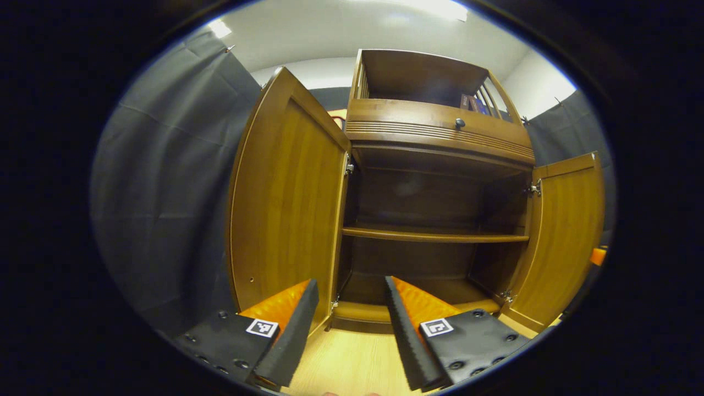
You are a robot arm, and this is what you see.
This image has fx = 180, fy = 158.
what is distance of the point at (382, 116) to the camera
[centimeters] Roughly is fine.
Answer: around 32 centimeters
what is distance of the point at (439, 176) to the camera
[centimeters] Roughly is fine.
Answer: around 57 centimeters
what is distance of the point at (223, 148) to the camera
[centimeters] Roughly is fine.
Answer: around 69 centimeters
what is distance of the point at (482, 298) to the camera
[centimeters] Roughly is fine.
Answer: around 36 centimeters
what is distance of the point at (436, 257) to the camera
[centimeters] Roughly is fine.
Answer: around 58 centimeters
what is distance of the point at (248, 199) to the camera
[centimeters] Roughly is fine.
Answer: around 13 centimeters
